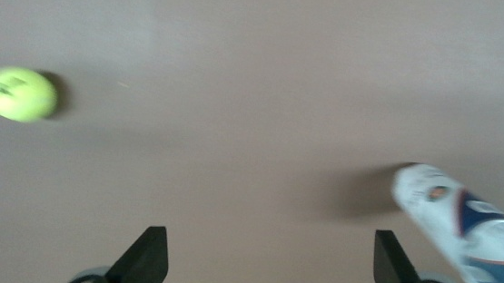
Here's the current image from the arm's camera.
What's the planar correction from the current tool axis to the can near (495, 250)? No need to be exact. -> Move 205 millimeters right and 83 millimeters down.
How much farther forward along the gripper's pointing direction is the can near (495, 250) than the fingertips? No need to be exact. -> Close to 167 millimeters.
